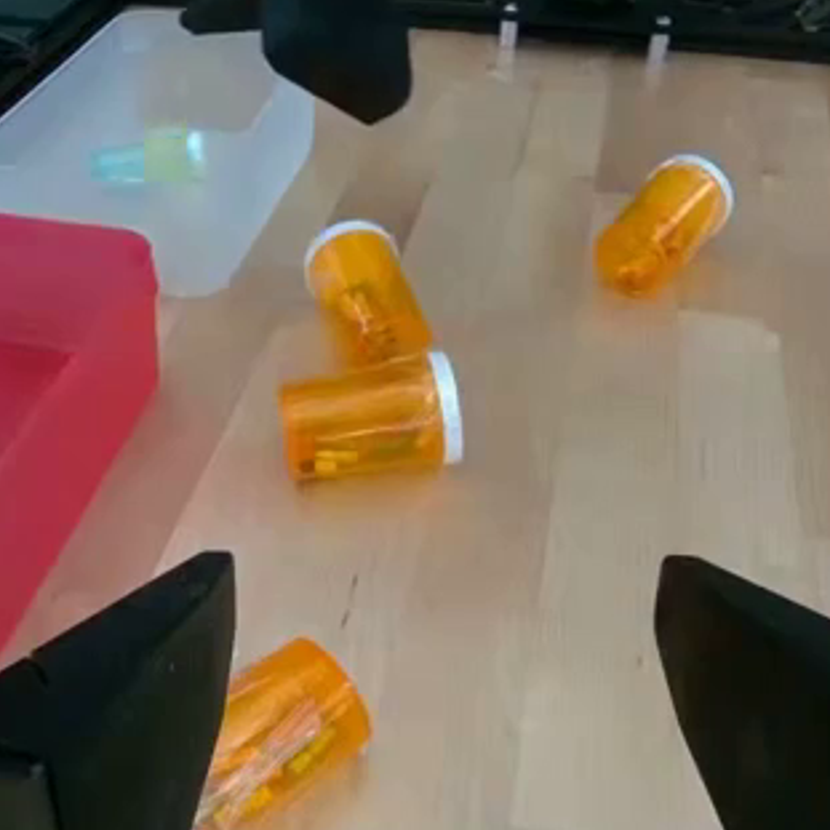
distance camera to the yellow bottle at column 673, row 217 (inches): 17.0
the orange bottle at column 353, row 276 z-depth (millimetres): 396
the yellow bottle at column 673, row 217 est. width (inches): 1.6
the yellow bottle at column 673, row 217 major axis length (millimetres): 80
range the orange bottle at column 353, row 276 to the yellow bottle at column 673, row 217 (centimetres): 16.9
